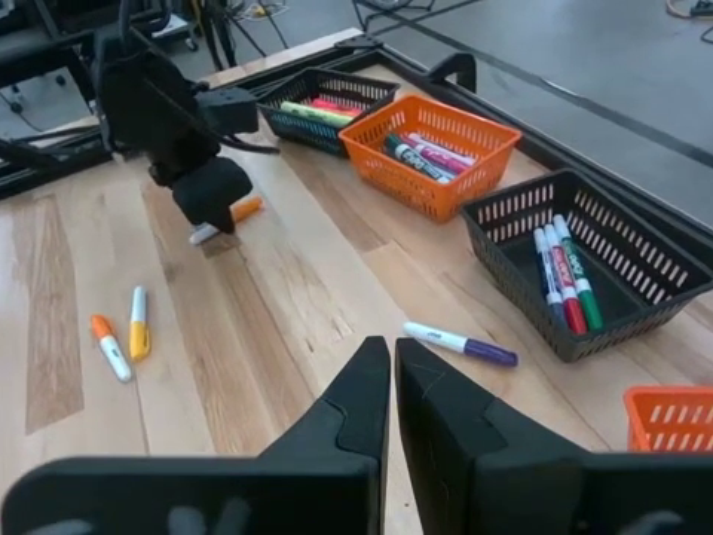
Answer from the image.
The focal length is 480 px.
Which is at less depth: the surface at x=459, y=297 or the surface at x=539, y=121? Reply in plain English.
It's the surface at x=459, y=297.
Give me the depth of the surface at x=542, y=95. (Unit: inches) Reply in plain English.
I'd say 90.8 inches.
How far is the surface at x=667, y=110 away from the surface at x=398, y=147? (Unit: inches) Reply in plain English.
Around 82.3 inches, point to point.
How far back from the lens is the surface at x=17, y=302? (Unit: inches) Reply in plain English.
It's roughly 18.7 inches from the lens.
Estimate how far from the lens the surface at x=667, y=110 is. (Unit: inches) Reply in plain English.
I'd estimate 81.6 inches.
